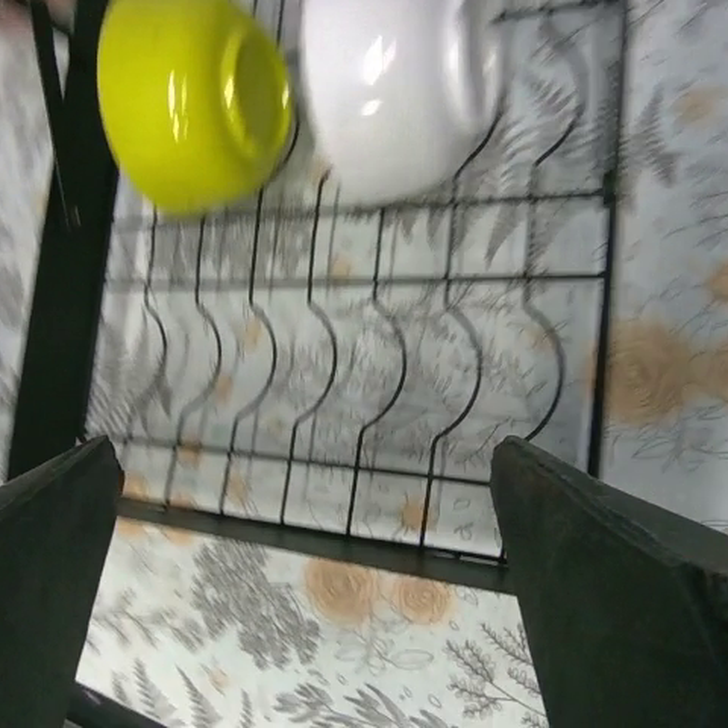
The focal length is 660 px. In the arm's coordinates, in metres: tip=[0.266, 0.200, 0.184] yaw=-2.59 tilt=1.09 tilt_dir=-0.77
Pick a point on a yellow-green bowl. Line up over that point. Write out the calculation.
Yellow-green bowl: at (194, 90)
Where the gripper would land: (473, 462)
Offset right in the picture ~ -0.089 m
Offset up in the picture ~ 0.158 m
Picture right, in the arm's axes = (cos(yaw), sin(yaw)) = (cos(-2.59), sin(-2.59)) = (-0.852, -0.524)
Picture up, in the arm's axes = (-sin(yaw), cos(yaw)) = (0.524, -0.852)
Move = offset right * picture right + offset up * picture up = -0.089 * (-0.852, -0.524) + 0.158 * (0.524, -0.852) = (0.159, -0.088) m
New position = tip + move = (0.266, 0.200) + (0.159, -0.088) = (0.425, 0.112) m
Distance to move = sqrt(0.159**2 + (-0.088)**2) = 0.182 m
Lined up before moving (within 0.02 m)? 0.182 >= 0.02, so no
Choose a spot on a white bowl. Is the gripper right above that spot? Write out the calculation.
White bowl: at (401, 56)
Where the gripper would land: (473, 462)
Offset right in the picture ~ 0.003 m
Offset up in the picture ~ 0.144 m
Picture right, in the arm's axes = (cos(yaw), sin(yaw)) = (cos(-2.59), sin(-2.59)) = (-0.852, -0.524)
Picture up, in the arm's axes = (-sin(yaw), cos(yaw)) = (0.524, -0.852)
Move = offset right * picture right + offset up * picture up = 0.003 * (-0.852, -0.524) + 0.144 * (0.524, -0.852) = (0.073, -0.124) m
New position = tip + move = (0.266, 0.200) + (0.073, -0.124) = (0.339, 0.076) m
Distance to move = sqrt(0.073**2 + (-0.124)**2) = 0.144 m
Lined up (within 0.02 m)? 0.144 >= 0.02, so no
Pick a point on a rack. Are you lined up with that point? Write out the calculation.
Rack: at (302, 345)
Where the gripper would land: (473, 462)
Offset right in the picture ~ -0.089 m
Offset up in the picture ~ 0.064 m
Picture right, in the arm's axes = (cos(yaw), sin(yaw)) = (cos(-2.59), sin(-2.59)) = (-0.852, -0.524)
Picture up, in the arm's axes = (-sin(yaw), cos(yaw)) = (0.524, -0.852)
Move = offset right * picture right + offset up * picture up = -0.089 * (-0.852, -0.524) + 0.064 * (0.524, -0.852) = (0.109, -0.008) m
New position = tip + move = (0.266, 0.200) + (0.109, -0.008) = (0.375, 0.192) m
Distance to move = sqrt(0.109**2 + (-0.008)**2) = 0.109 m
Lined up (within 0.02 m)? 0.109 >= 0.02, so no
